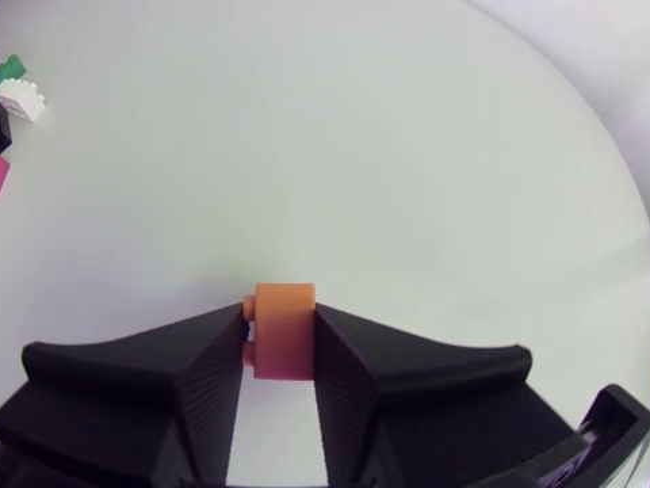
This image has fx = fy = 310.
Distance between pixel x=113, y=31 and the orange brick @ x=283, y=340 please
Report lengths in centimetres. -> They're about 33.6 cm apart.
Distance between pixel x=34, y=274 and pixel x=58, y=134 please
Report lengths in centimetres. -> They're about 11.3 cm apart.
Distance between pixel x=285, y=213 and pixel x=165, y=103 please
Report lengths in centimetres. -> They're about 12.4 cm apart.
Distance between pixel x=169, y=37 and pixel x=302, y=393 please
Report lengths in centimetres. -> They're about 30.4 cm apart.
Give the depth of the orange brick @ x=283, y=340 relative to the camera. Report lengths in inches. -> I'd estimate 4.3 in.
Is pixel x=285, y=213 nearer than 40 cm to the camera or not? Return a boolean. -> True
